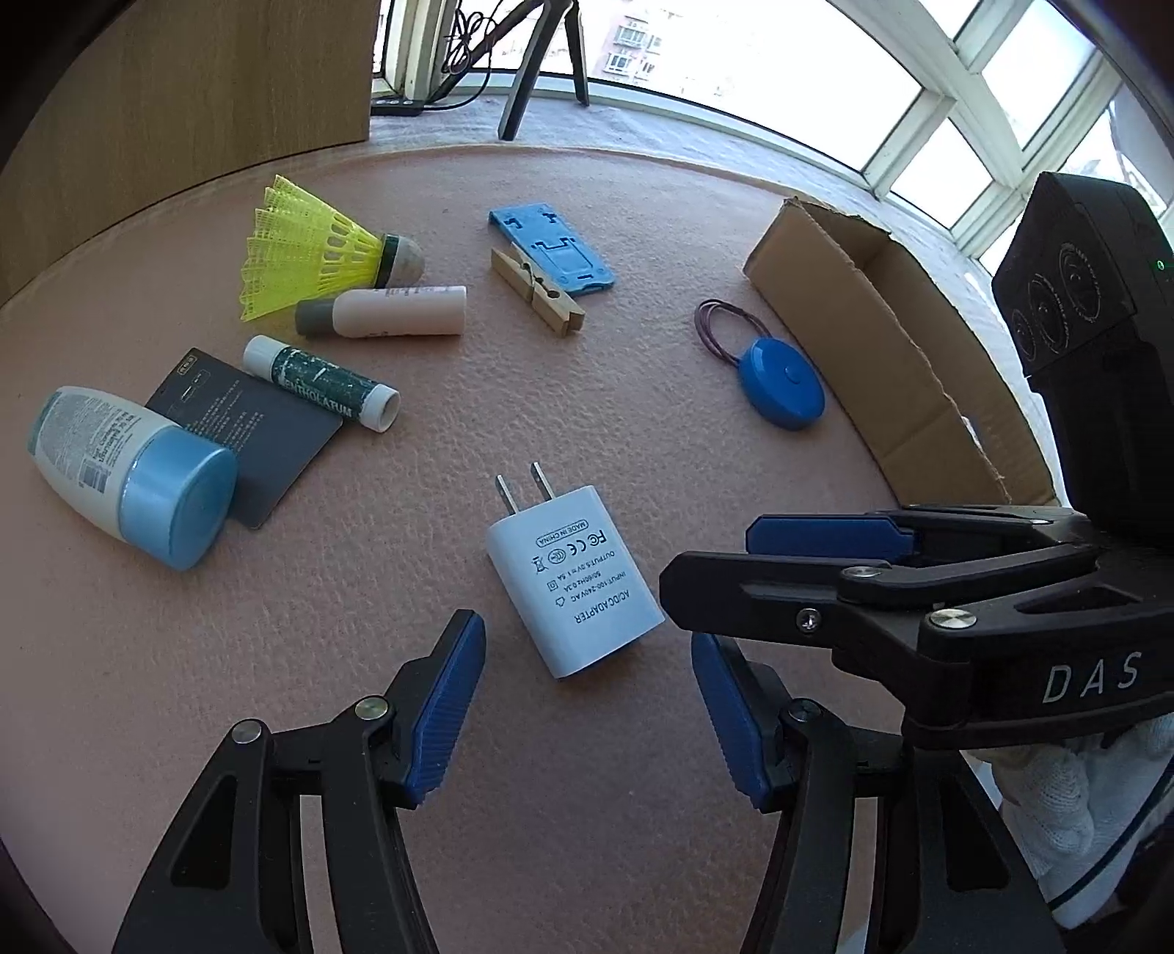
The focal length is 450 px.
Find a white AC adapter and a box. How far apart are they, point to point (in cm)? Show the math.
White AC adapter: pixel (577, 588), depth ≈ 12.1 cm
Box: pixel (902, 362), depth ≈ 18.0 cm
Gap in the image plane ≈ 18.6 cm
Depth gap = 18.0 − 12.1 = 5.9 cm
Straight-line distance = √(gap in the image plane² + depth gap²) = √(18.6² + 5.9²) = 19.5 cm
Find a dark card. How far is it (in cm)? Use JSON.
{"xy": [275, 432], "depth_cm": 13.2}
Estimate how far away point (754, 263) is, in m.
0.244
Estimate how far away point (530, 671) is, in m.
0.129
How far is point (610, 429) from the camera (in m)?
0.174
